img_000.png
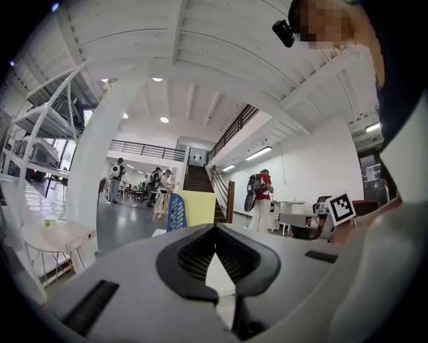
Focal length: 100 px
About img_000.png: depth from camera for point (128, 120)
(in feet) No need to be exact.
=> 18 ft
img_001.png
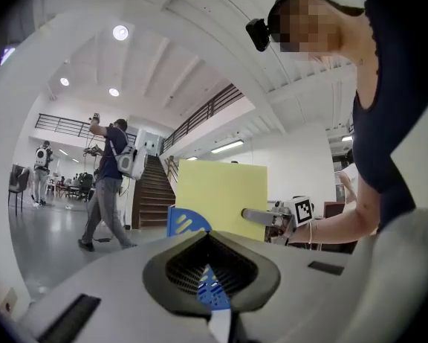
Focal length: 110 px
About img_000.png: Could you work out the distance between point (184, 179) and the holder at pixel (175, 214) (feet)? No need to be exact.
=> 7 ft
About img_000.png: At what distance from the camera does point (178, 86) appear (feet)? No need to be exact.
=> 14 ft
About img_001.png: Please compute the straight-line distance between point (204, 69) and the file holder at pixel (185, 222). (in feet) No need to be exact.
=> 20 ft
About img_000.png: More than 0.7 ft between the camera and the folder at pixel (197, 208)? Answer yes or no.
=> yes
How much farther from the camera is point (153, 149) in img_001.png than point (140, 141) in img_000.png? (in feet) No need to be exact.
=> 4 ft
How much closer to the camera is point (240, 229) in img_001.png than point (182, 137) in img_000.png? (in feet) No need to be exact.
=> 23 ft
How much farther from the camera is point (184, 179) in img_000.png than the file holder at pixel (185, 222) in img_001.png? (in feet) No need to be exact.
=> 8 ft
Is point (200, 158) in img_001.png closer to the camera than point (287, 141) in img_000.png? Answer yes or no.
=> no
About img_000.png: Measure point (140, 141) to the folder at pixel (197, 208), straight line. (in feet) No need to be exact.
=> 26 ft
